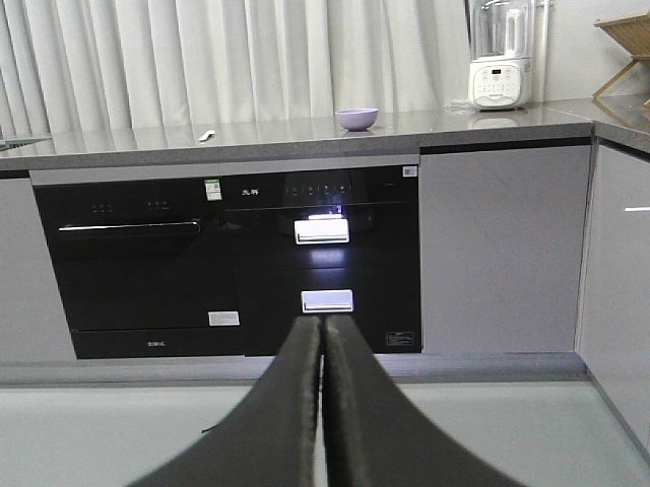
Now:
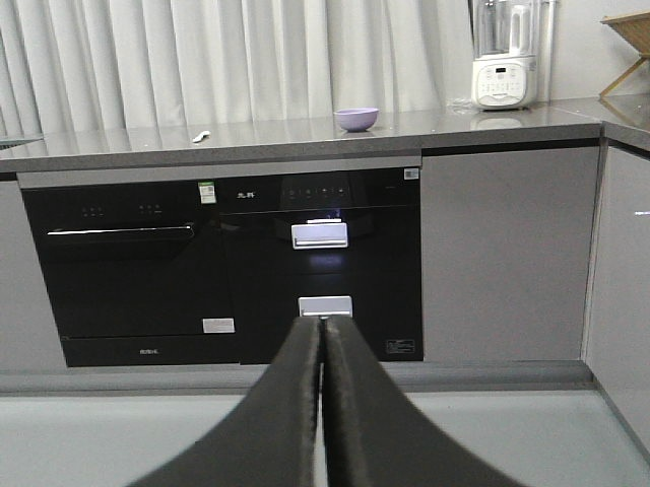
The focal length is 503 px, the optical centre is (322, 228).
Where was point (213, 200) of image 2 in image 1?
[219, 197]
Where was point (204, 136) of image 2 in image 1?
[209, 135]
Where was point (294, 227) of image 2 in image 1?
[296, 223]
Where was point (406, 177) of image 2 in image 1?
[405, 174]
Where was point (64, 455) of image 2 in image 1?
[74, 443]
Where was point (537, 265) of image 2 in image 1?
[531, 259]
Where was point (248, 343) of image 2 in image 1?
[252, 335]
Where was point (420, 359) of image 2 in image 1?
[419, 351]
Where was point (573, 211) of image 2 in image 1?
[565, 207]
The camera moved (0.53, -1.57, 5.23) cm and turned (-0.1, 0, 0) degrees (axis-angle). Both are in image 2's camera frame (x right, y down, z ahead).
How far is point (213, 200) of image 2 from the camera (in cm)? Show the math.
In image 1: (219, 197)
Lens distortion: small
Corrected for the turn = (219, 197) rotated by (0.1, 0, 0) degrees = (219, 196)
Shift in x = 219 - 213 = 6 px, too small to triangulate
Depth ≈ 145.2 cm
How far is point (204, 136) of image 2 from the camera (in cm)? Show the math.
In image 1: (209, 135)
Lens distortion: small
Corrected for the turn = (209, 135) rotated by (0.1, 0, 0) degrees = (209, 134)
Shift in x = 209 - 204 = 5 px, too small to triangulate
Depth ≈ 163.6 cm
